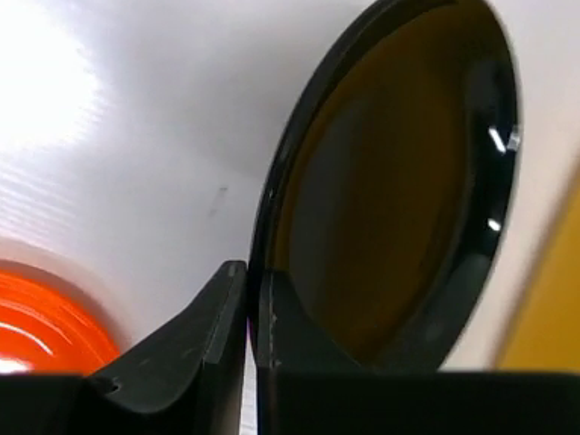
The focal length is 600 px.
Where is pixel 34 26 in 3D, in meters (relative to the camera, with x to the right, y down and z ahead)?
(-0.111, -0.083, 0.253)

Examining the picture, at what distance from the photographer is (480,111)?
21.9 cm

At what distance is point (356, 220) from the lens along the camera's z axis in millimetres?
187

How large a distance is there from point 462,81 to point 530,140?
0.14 meters

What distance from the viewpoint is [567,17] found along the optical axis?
12.68 inches

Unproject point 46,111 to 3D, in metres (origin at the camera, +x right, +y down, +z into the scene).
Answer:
(-0.108, -0.047, 0.261)

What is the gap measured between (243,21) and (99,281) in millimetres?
140

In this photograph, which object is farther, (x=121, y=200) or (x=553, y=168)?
(x=553, y=168)

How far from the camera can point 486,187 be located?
232 mm

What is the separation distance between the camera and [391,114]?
0.601 feet

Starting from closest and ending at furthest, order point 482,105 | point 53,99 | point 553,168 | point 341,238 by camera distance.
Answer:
point 341,238 < point 482,105 < point 53,99 < point 553,168

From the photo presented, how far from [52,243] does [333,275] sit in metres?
0.15

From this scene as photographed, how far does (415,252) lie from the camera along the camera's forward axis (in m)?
0.22

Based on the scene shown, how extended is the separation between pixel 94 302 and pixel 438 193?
168 mm

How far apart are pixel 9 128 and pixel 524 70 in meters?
0.26

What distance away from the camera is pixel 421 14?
175 millimetres

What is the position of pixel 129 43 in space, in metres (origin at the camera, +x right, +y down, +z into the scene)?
(-0.072, -0.078, 0.265)

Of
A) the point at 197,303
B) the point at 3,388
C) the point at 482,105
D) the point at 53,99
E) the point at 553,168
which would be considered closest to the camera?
the point at 3,388

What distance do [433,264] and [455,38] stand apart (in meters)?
0.08

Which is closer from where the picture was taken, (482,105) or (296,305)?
(296,305)

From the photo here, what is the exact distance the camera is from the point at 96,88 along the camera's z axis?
0.27 metres

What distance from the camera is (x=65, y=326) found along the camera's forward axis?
0.898 feet

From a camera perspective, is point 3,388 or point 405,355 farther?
point 405,355
